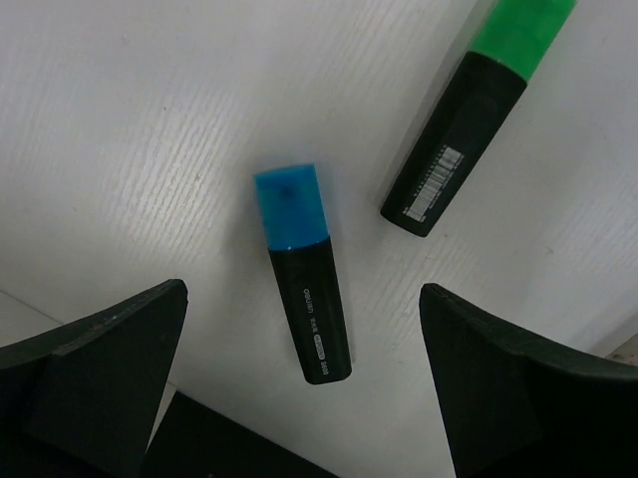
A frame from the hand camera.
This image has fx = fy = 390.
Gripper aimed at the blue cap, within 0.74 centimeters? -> no
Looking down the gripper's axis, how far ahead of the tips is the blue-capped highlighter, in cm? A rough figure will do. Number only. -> 2
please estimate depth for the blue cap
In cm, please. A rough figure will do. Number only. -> 16
